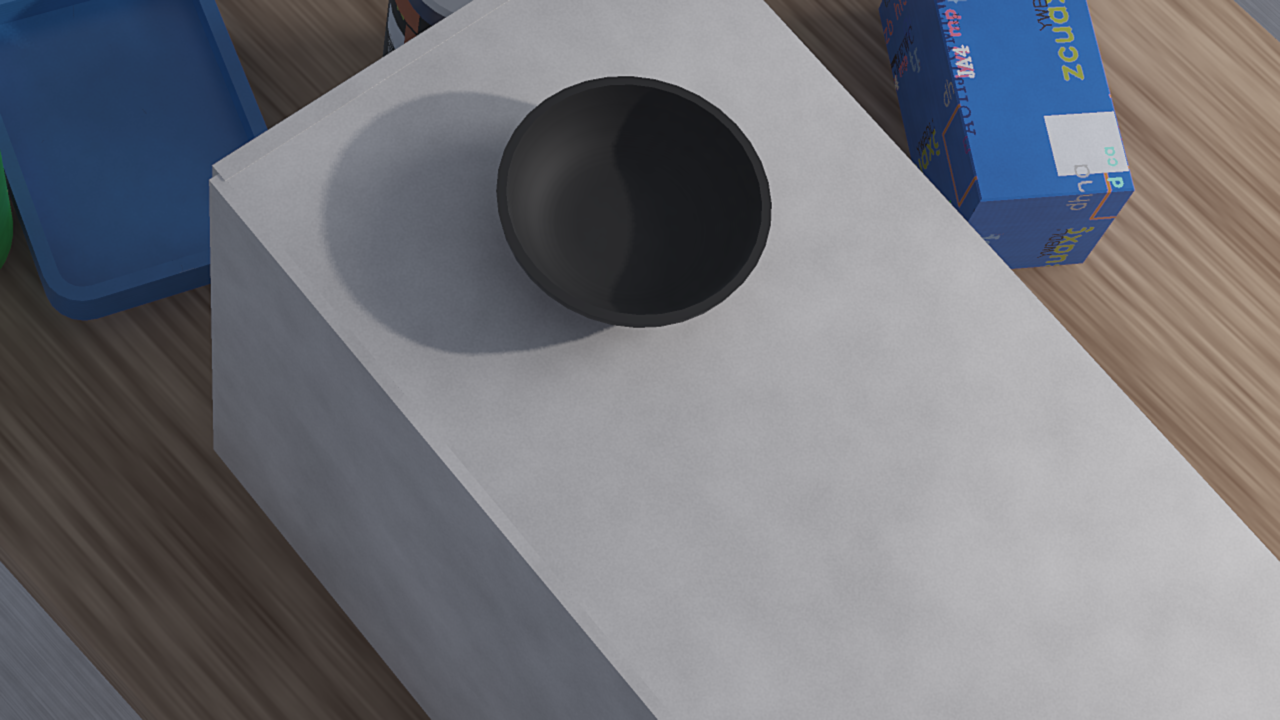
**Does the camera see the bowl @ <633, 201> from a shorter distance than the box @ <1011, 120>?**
yes

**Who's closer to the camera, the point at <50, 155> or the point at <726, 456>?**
the point at <726, 456>

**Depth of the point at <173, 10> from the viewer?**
40.0 in

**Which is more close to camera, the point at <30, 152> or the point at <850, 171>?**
the point at <850, 171>

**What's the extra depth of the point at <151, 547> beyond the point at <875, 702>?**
8.4 in

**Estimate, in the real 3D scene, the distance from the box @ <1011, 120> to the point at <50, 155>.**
14.8 in

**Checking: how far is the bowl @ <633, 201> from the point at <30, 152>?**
12.8 in

